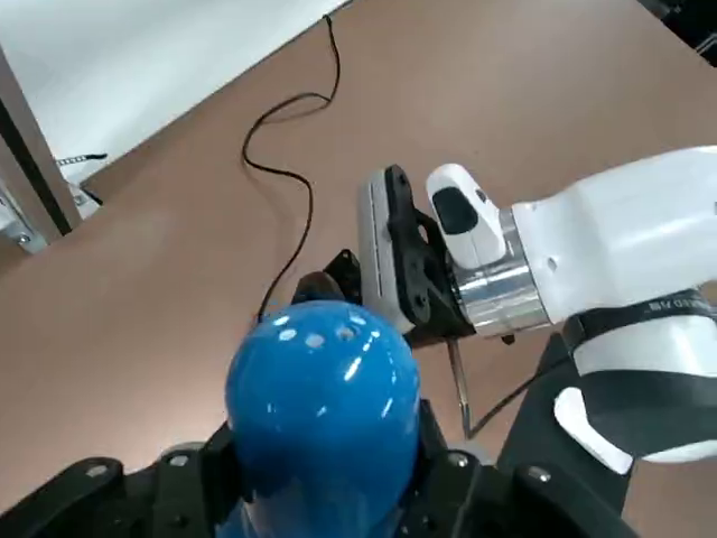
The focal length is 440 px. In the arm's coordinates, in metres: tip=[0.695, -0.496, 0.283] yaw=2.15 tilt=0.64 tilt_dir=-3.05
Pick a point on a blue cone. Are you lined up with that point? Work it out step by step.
Blue cone: pixel (324, 395)
Going straight down, the gripper lands at: (337, 416)
Offset right in the image ≈ -0.018 m
Offset up in the image ≈ -0.002 m
Image right, in the arm's axes = (cos(yaw), sin(yaw)) = (cos(2.15), sin(2.15)) = (-0.547, 0.837)
Image up, in the arm's axes = (-sin(yaw), cos(yaw)) = (-0.837, -0.547)
Move = offset right * image right + offset up * image up = -0.018 * (-0.547, 0.837) + (-0.002) * (-0.837, -0.547) = (0.012, -0.014) m
Goal = tip + move = (0.695, -0.496) + (0.012, -0.014) = (0.707, -0.510) m
Length of the move = sqrt(0.012^2 + (-0.014)^2) = 0.018 m
Lined up (within 0.02 m)? 0.018 < 0.02, so yes
